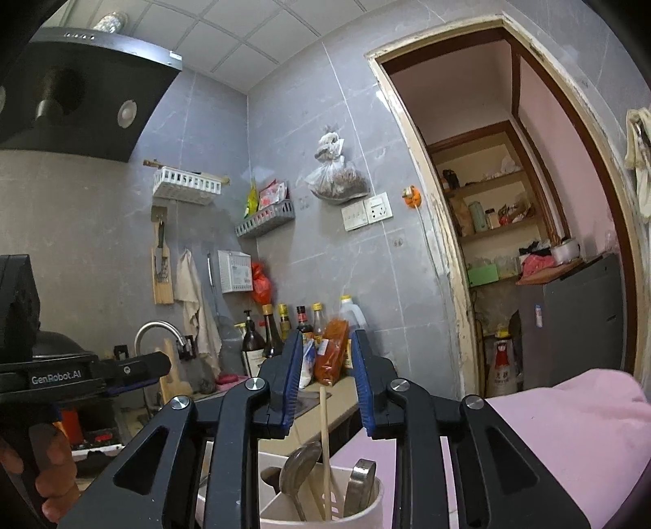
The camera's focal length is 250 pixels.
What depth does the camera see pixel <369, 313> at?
78.7 cm.
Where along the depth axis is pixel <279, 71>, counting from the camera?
107.9 cm.
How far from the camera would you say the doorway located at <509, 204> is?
153.1 cm.
